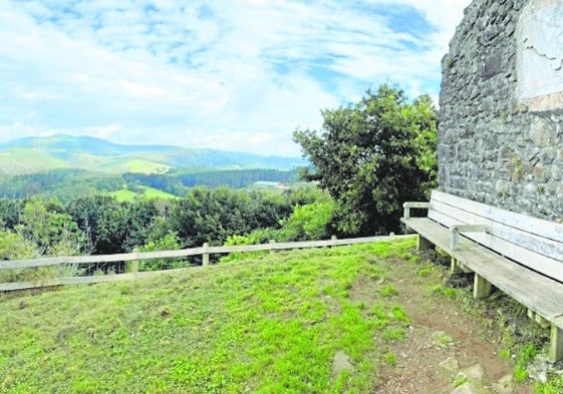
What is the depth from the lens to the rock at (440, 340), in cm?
499.6
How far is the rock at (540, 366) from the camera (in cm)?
395.9
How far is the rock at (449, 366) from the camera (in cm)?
453.5
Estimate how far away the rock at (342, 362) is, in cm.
484.4
